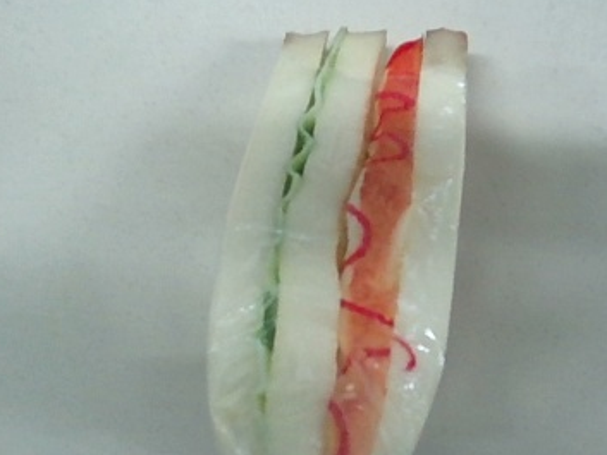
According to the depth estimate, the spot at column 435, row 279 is 4.9 inches from the camera.
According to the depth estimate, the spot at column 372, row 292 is 4.9 inches from the camera.
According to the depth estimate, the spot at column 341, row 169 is 5.3 inches from the camera.
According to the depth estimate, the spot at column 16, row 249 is 9.1 inches from the camera.
